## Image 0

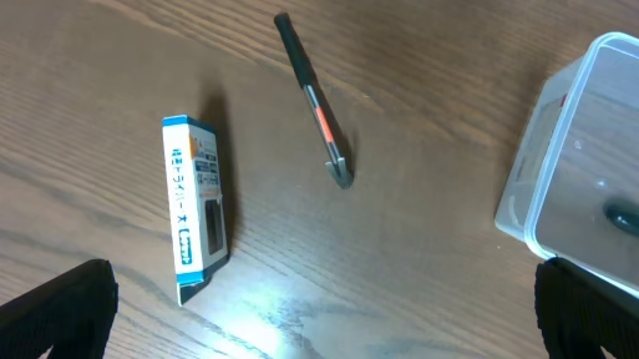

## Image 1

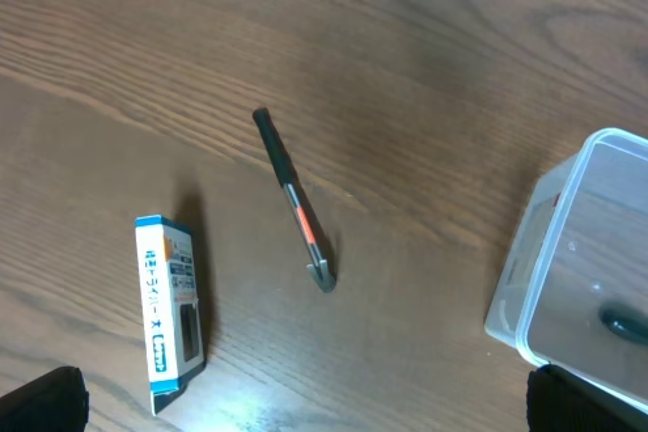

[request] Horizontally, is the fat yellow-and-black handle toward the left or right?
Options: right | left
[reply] right
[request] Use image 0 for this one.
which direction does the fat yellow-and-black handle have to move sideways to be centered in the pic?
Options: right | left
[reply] left
